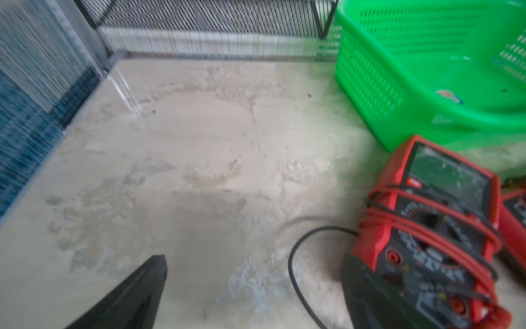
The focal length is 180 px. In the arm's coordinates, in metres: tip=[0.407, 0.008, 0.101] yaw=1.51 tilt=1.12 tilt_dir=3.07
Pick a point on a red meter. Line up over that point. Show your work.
Red meter: at (428, 242)
Where the gripper would land: (251, 282)
Error right in the picture ≈ 0.122 m
Error up in the picture ≈ 0.017 m
Picture right, in the arm's axes = (cos(yaw), sin(yaw)) = (cos(1.51), sin(1.51)) = (0.061, 0.998)
Picture up, in the arm's axes = (-sin(yaw), cos(yaw)) = (-0.998, 0.061)
Move = error right × picture right + error up × picture up = 0.122 × (0.061, 0.998) + 0.017 × (-0.998, 0.061) = (-0.010, 0.123) m
Target = tip + move = (0.407, 0.008) + (-0.010, 0.123) = (0.397, 0.131) m
Length of the move = √((-0.010)² + 0.123²) = 0.123 m
Lined up before the move (within 0.02 m)? 0.123 ≥ 0.02, so no
